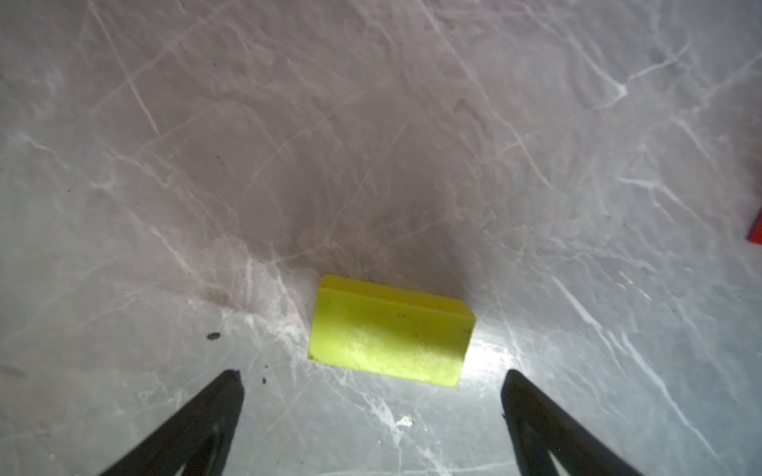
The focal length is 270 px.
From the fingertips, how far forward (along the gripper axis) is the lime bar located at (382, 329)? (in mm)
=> 13 mm
